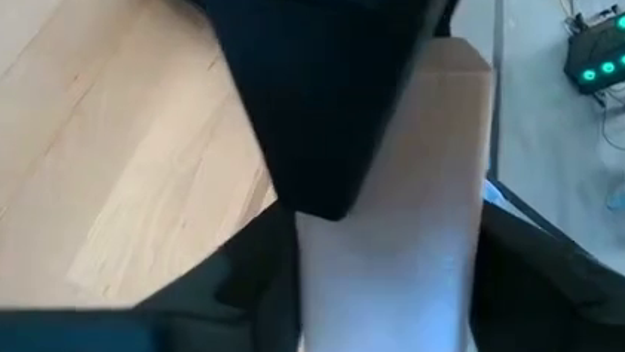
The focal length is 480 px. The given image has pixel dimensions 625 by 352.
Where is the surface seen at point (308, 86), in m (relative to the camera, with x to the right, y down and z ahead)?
(-0.001, -0.011, 0.061)

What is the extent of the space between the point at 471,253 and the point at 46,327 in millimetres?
66

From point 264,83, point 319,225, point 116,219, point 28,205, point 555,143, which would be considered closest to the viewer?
point 264,83

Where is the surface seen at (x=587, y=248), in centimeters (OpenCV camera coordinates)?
(152.0, 40.1, 263.9)

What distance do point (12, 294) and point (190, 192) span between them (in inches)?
5.02

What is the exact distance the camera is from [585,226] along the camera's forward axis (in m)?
2.702

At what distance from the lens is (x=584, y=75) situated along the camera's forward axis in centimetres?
325.2

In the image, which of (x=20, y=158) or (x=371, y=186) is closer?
(x=371, y=186)

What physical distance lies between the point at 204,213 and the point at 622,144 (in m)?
3.828

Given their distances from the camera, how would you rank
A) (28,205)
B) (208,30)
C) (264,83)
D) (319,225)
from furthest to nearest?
1. (208,30)
2. (28,205)
3. (319,225)
4. (264,83)

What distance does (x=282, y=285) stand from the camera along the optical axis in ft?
0.262

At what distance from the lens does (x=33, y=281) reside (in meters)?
0.290

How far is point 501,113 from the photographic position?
2485 mm

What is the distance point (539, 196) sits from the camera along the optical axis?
248.2 cm

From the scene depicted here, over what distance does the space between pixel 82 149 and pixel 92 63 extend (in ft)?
0.215

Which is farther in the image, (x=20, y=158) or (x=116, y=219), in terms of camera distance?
(x=116, y=219)

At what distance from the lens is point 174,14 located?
15.46 inches

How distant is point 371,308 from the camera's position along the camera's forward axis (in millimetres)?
88

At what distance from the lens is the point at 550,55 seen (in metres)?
3.104

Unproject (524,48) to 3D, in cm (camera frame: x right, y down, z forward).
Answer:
(133.8, -80.2, 292.3)

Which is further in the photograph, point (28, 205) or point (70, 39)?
point (70, 39)

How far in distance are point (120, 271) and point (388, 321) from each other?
0.895 feet
